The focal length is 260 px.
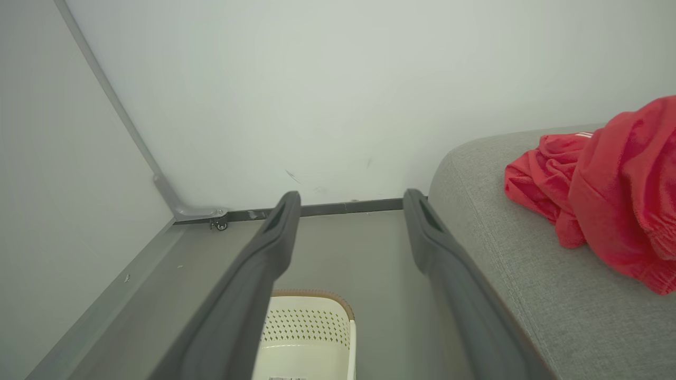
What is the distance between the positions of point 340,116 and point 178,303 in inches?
29.72

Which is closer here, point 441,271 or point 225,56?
point 441,271

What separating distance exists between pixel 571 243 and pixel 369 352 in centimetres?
47.1

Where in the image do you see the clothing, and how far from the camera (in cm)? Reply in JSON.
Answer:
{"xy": [607, 196], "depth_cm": 19.6}

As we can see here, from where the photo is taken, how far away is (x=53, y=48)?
0.669 metres

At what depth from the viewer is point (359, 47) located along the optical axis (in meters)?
0.654

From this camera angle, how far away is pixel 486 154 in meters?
0.446

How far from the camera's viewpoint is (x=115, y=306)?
78.9 centimetres

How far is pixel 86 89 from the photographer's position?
0.752 meters

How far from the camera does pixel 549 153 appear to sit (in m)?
0.319

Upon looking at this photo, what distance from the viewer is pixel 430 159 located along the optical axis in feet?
2.657

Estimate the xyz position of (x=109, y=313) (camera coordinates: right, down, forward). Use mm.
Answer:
(-694, 314, 769)

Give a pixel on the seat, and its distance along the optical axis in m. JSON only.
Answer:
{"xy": [528, 295], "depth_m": 0.259}

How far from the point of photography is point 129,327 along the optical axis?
0.753m

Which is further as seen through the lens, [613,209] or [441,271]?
[613,209]

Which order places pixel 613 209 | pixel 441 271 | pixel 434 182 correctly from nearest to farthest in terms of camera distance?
1. pixel 441 271
2. pixel 613 209
3. pixel 434 182

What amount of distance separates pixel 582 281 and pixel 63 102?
1.152m

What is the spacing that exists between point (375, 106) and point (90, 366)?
3.453 ft

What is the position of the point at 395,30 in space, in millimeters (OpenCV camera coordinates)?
(137, -431, 619)
